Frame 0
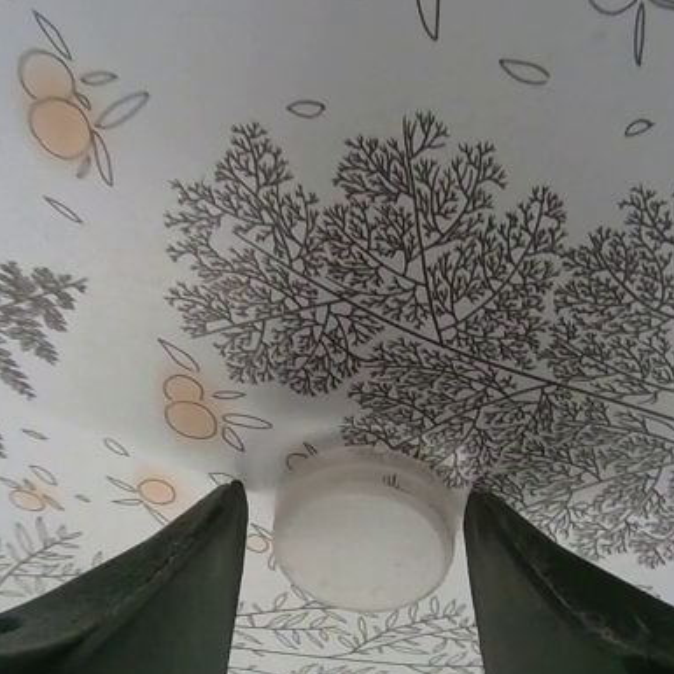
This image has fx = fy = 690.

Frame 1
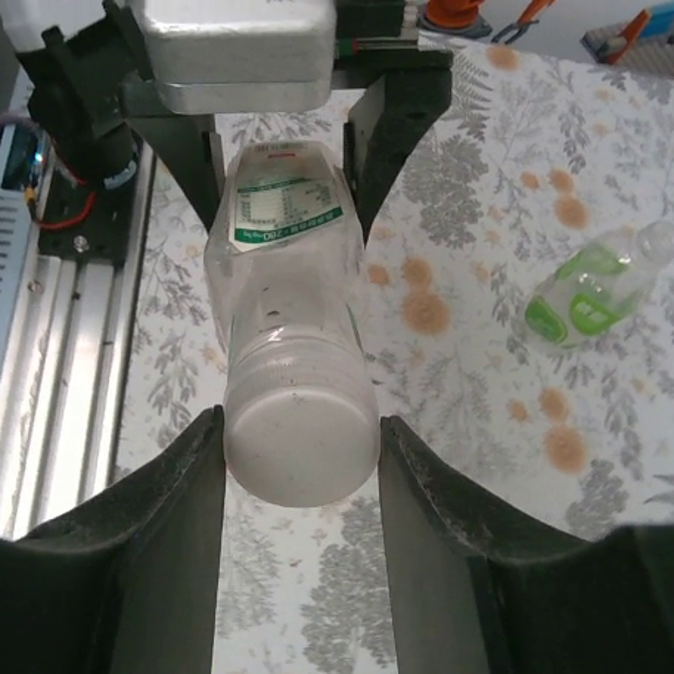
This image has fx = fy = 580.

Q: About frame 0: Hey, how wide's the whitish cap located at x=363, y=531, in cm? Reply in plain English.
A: About 3.6 cm, judging by the image.
